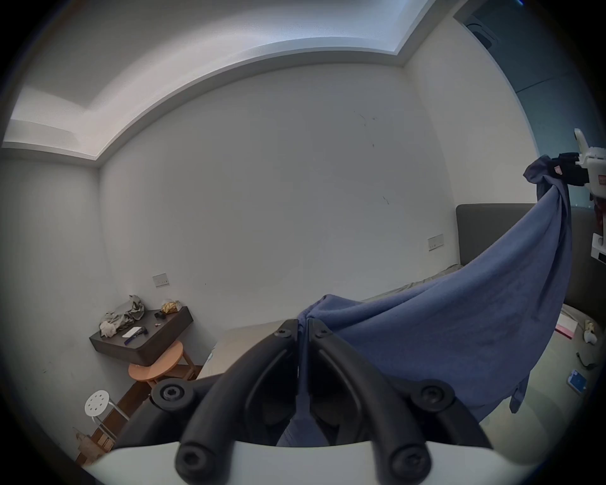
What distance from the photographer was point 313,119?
39.98 inches

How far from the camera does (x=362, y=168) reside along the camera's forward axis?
106.7cm

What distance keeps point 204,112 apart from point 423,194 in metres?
1.745

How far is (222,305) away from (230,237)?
1.666 feet

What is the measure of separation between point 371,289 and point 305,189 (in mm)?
815

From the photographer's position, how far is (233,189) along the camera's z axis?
3.499ft

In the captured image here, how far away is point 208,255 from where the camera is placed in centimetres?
112.0

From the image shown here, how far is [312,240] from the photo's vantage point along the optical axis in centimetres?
111.9

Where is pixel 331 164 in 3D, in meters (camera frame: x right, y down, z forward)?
(0.178, -0.504, 1.061)

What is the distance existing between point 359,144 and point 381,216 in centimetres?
50.4

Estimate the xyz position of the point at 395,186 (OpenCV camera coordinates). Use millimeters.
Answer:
(634, -389, 1086)

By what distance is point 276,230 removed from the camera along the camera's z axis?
1107 mm

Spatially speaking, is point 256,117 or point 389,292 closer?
point 256,117

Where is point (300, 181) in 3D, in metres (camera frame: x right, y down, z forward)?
(-0.018, -0.382, 1.071)

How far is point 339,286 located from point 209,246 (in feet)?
3.034

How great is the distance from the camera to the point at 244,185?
1065 millimetres

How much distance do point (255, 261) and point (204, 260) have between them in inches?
14.68

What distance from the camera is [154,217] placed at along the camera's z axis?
107.0cm

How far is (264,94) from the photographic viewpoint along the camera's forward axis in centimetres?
97.5

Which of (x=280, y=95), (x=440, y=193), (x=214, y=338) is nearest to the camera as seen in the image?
(x=280, y=95)

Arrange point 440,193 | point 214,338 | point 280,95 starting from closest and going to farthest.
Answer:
1. point 280,95
2. point 440,193
3. point 214,338

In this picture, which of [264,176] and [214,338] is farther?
[214,338]

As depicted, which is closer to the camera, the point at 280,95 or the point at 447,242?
the point at 280,95
